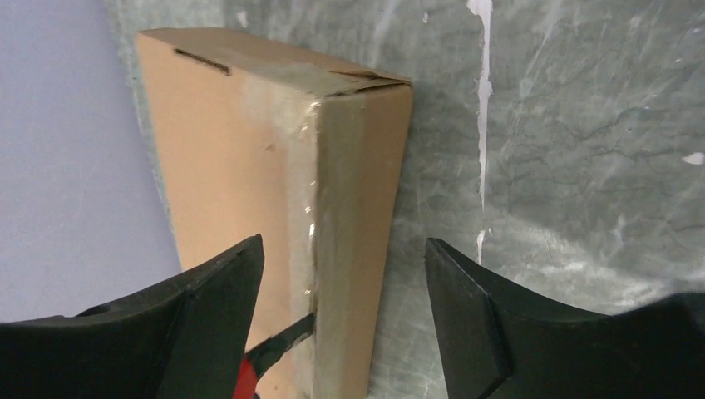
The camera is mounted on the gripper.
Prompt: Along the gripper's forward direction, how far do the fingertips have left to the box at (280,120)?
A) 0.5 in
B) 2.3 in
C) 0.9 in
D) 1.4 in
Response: D

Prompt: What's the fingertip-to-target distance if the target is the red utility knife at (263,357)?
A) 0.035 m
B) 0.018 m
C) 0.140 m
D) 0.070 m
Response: D

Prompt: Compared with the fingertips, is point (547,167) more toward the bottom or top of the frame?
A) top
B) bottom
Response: A

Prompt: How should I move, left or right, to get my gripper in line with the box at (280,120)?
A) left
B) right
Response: A

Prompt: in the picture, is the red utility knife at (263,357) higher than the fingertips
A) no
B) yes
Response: A

